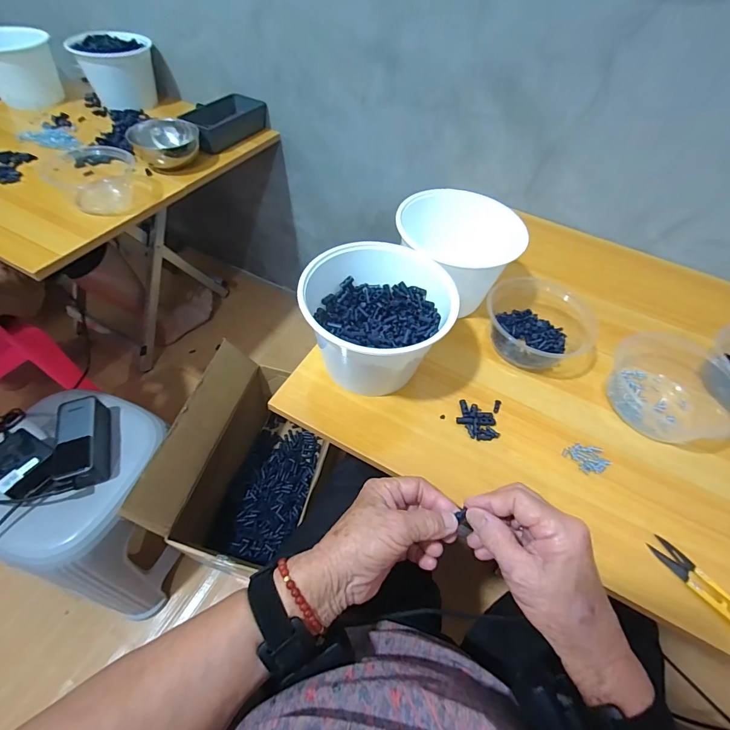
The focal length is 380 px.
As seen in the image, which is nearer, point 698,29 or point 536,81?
point 698,29

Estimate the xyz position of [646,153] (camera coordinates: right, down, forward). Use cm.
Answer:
(44.1, -33.2, 58.9)

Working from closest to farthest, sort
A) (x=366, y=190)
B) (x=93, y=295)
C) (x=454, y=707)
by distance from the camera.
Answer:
(x=454, y=707) → (x=366, y=190) → (x=93, y=295)

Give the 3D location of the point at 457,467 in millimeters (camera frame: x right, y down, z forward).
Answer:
(102, 112, 412)

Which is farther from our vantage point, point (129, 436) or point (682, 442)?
point (129, 436)

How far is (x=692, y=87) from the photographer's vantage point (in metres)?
0.514

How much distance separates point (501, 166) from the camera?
27.67 inches

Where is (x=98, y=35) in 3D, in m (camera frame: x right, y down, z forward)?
(-0.589, -0.730, 0.834)

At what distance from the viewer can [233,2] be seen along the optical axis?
2.369 feet

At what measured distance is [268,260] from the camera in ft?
3.939

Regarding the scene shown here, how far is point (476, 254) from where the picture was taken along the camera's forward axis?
465 mm

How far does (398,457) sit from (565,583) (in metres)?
0.189

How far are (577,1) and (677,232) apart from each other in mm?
387

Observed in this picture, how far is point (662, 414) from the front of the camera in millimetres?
470

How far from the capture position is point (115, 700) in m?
0.231

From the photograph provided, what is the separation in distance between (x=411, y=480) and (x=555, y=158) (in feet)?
2.059

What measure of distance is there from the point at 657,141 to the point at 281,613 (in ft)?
2.580

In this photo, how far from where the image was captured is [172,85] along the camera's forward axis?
3.007 feet

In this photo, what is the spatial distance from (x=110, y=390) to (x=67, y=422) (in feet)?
1.619

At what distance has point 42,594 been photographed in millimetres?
721

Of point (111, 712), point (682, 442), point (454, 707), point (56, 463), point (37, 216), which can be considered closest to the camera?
point (111, 712)

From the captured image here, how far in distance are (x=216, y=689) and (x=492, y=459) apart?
1.026 feet

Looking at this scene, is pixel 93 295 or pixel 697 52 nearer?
pixel 697 52
